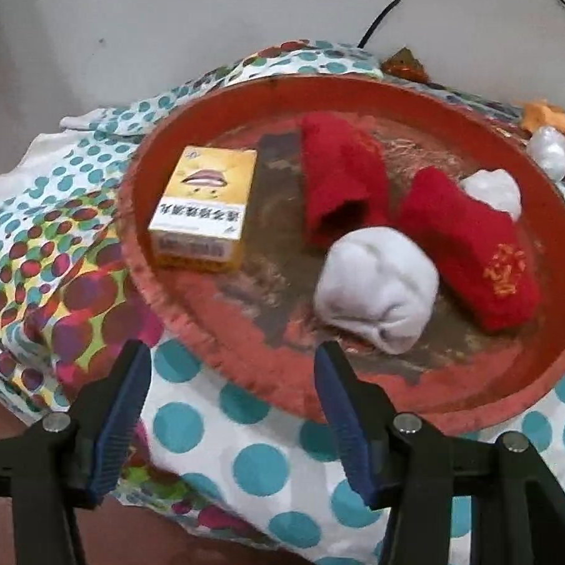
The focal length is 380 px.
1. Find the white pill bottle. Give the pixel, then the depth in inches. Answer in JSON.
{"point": null, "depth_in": null}
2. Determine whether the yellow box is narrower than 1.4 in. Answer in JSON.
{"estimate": false}
